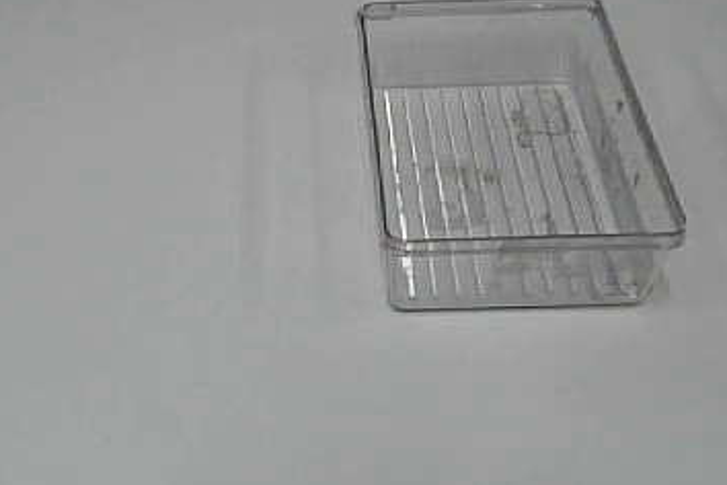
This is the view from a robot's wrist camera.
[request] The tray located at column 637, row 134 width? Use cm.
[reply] My estimate is 14.3cm.
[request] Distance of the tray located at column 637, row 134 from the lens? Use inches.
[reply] The depth is 19.3in.
